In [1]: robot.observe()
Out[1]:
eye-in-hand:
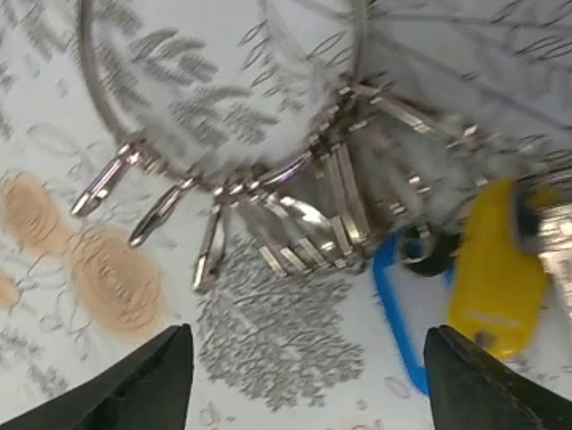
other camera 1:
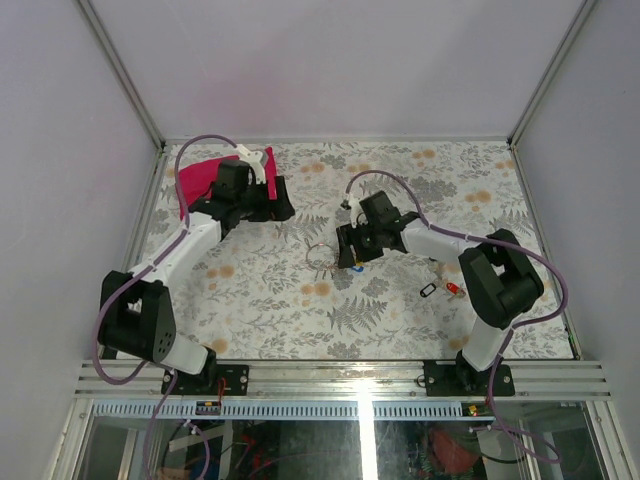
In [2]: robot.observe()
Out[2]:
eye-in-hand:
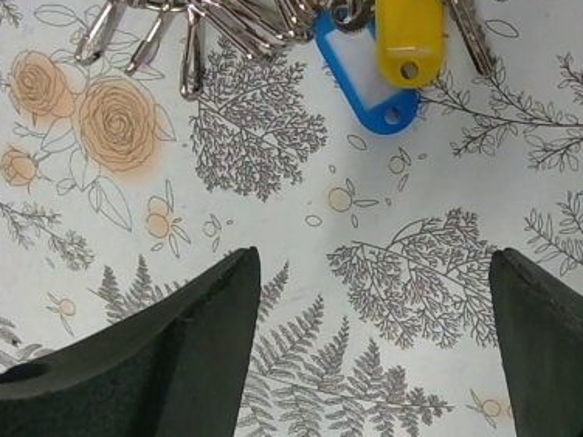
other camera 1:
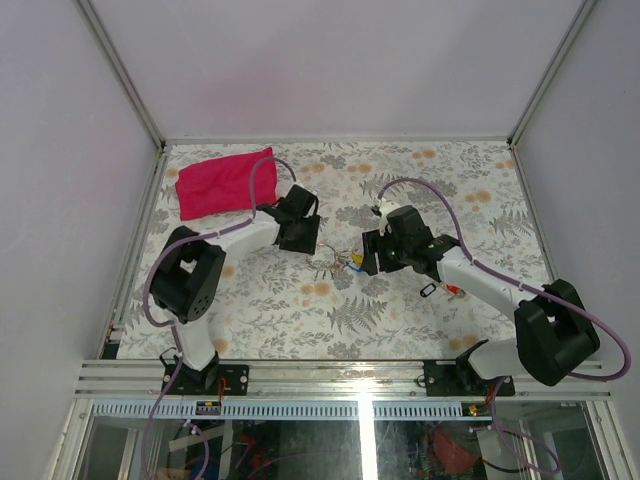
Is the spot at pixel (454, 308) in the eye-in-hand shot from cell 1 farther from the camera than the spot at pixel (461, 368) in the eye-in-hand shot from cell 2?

no

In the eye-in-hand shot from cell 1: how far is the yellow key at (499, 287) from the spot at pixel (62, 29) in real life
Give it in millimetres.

about 147 millimetres

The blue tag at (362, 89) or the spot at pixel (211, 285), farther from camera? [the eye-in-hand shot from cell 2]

the blue tag at (362, 89)

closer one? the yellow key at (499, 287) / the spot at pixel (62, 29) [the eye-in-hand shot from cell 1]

the yellow key at (499, 287)

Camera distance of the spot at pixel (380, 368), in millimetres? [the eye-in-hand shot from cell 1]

about 178 millimetres

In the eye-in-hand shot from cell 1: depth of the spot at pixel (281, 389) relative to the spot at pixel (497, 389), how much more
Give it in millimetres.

about 99 millimetres

